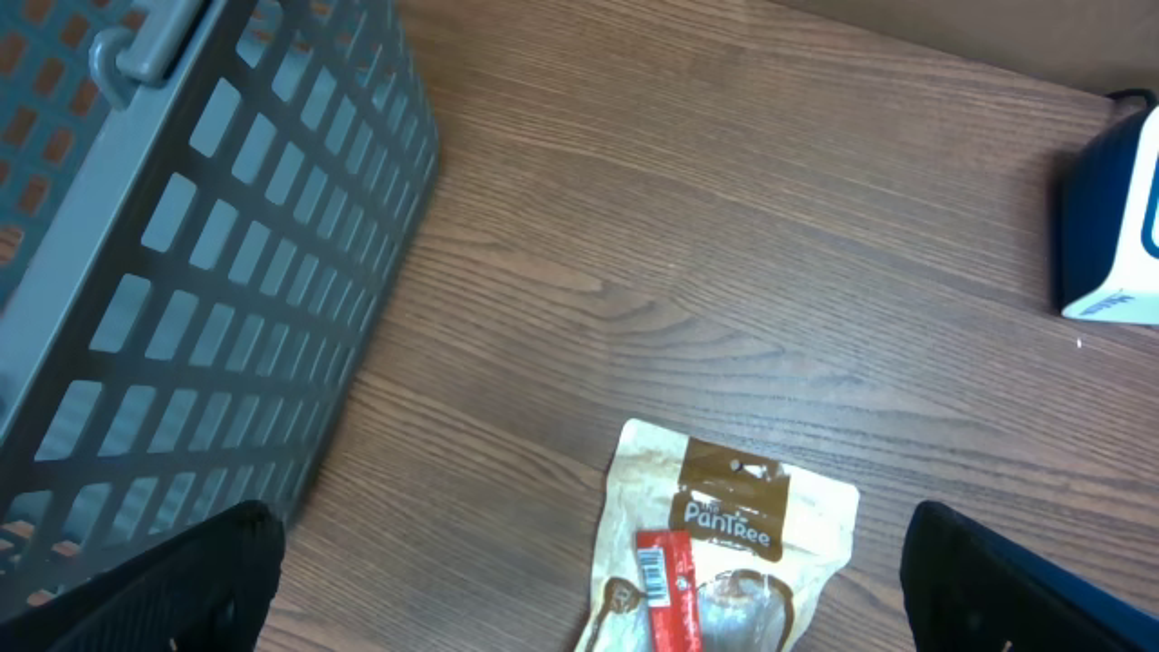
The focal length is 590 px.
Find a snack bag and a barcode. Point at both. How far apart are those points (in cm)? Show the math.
Snack bag: at (727, 524), depth ~ 36.3 cm
Barcode: at (649, 555), depth ~ 36.1 cm
Gap in the image plane ~ 5.2 cm
Depth gap = 36.3 - 36.1 = 0.2 cm
Distance = sqrt(gap in the image plane**2 + depth gap**2) = sqrt(5.2**2 + 0.2**2) = 5.2 cm
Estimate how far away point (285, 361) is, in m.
0.293
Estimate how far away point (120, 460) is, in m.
0.204
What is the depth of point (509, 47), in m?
0.461
